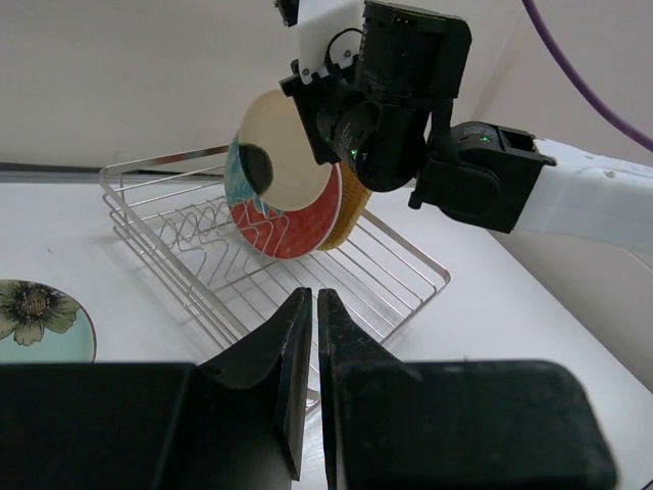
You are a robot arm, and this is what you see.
From where this photo was taken, how far away is point column 530, row 240 (cm)? Answer: 92.2 centimeters.
the depth at point column 54, row 197 (cm)? Answer: 58.4 centimeters.
Please tell me the depth of point column 635, row 209 as seen from the camera. Measure in cm. Answer: 26.7 centimeters.
If I drew a straight line from point column 435, row 35 to point column 136, row 177, how long would it be (cm)? Answer: 59.6 centimeters.
Need depth of point column 435, row 35 from the camera. Measure in cm. Answer: 24.1 centimeters.
Where along the depth axis is point column 99, row 216, counting from the camera (cm)? Answer: 58.4 centimeters.
